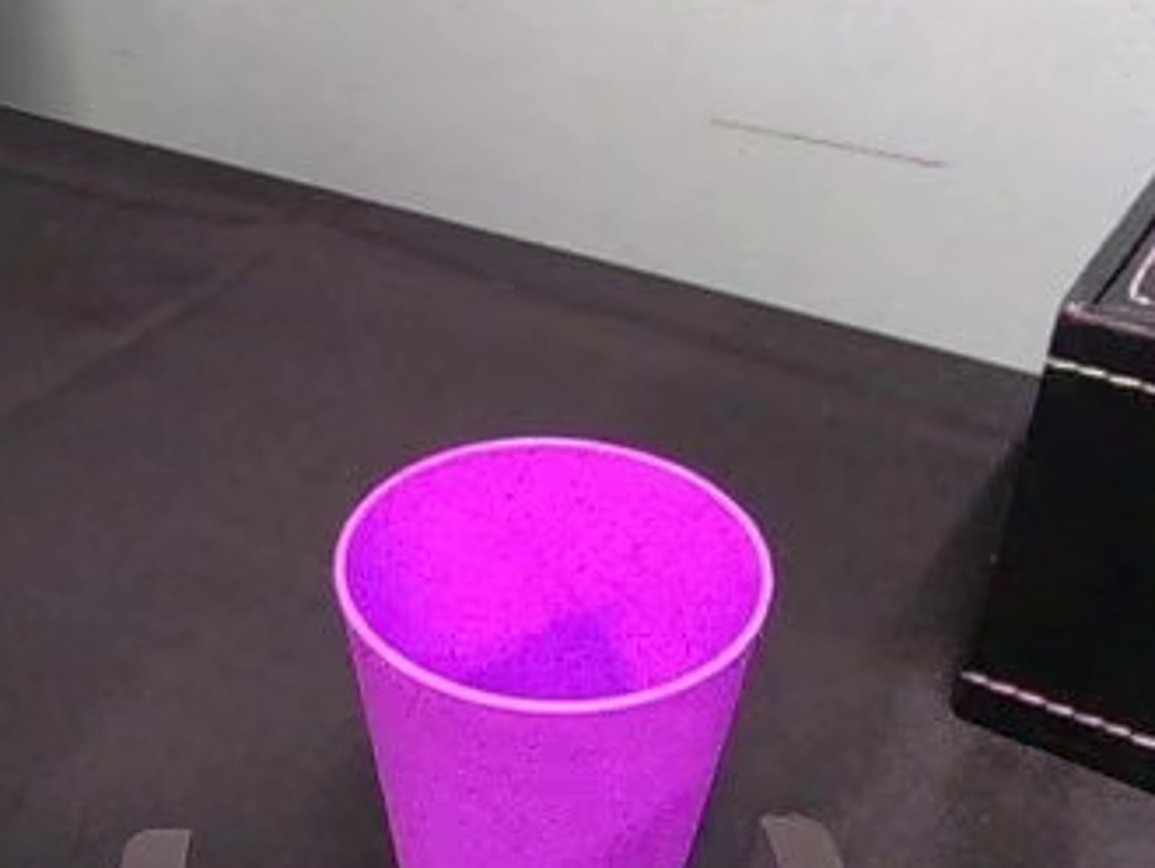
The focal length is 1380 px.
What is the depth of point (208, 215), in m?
0.51
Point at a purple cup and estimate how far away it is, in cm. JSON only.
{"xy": [558, 600], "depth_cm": 23.9}
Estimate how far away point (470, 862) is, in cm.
20.3
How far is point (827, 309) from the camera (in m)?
0.71
